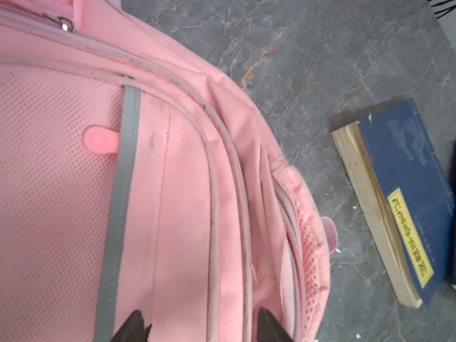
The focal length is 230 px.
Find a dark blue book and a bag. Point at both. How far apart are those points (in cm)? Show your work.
Dark blue book: at (400, 184), depth ≈ 24.3 cm
Bag: at (103, 191), depth ≈ 13.0 cm
Difference in the image plane ≈ 26.9 cm
Depth difference = 24.3 − 13.0 = 11.3 cm
Straight-line distance = √(difference in the image plane² + depth difference²) = √(26.9² + 11.3²) = 29.2 cm
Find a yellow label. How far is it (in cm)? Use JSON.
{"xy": [414, 246], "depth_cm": 23.5}
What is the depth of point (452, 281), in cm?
24.0
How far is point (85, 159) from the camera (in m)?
0.130
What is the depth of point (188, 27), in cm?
21.8
